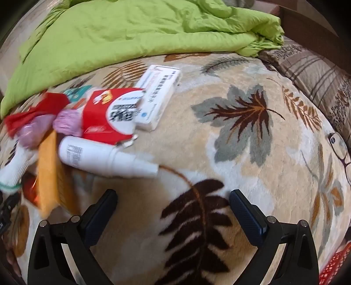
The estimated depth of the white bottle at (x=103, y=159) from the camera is 10.7 centimeters.
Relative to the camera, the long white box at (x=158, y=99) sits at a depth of 15.4 centimeters.
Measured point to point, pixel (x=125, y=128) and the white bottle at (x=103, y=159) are 3.6 centimeters apart.
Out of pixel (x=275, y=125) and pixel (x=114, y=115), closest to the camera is pixel (x=114, y=115).
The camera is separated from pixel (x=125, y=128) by 12.3 centimeters.
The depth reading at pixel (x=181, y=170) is 12.2 centimeters.
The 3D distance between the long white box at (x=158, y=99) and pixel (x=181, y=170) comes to 9.0 centimeters.
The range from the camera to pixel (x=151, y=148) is 13.6 centimeters.
